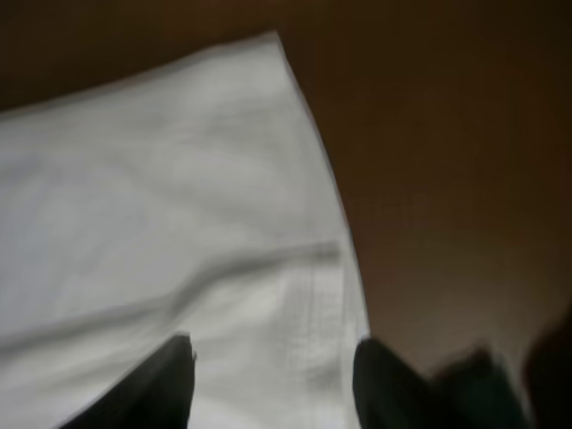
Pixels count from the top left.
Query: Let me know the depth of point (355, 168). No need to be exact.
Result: Around 25 centimetres.
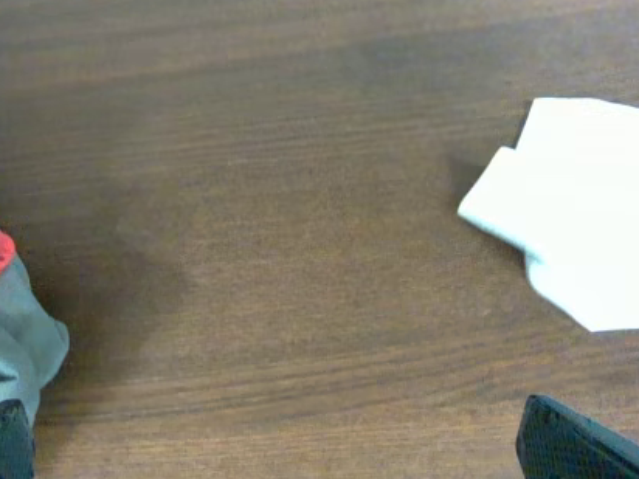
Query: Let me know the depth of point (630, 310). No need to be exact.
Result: Around 29 centimetres.
